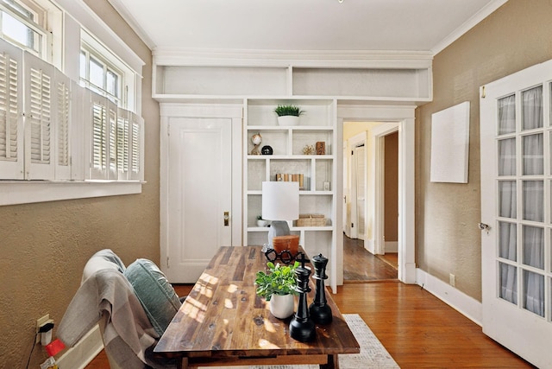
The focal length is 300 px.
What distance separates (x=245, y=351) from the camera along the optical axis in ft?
3.59

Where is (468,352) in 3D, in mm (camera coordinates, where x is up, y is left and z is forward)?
(-1266, -1458, 2301)

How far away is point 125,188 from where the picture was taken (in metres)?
2.67

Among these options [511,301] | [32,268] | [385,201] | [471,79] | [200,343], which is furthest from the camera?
[385,201]

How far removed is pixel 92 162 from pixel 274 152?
2107 millimetres

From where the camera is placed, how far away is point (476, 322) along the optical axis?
9.04ft

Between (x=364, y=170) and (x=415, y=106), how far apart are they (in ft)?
8.01

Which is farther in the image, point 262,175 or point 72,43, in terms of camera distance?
point 262,175

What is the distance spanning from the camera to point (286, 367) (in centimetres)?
212

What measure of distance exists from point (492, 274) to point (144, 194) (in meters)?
3.28

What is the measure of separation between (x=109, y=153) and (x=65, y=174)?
1.81 ft

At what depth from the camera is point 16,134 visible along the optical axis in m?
1.42

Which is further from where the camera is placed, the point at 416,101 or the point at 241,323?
the point at 416,101

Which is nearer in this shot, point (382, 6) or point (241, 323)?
point (241, 323)

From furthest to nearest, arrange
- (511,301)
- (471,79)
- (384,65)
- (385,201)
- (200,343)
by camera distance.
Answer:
(385,201) > (384,65) > (471,79) > (511,301) > (200,343)

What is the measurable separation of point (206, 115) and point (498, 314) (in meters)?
3.47

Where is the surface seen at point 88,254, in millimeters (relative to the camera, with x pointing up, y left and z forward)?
(-494, 1327, 2152)

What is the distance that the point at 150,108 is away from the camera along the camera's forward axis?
11.1 feet

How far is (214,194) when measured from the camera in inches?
147

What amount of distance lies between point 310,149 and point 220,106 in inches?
48.2

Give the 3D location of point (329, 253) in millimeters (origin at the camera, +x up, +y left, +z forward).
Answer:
(-858, -670, 3781)

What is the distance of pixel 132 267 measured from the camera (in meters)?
1.54

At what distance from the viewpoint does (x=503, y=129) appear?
95.0 inches
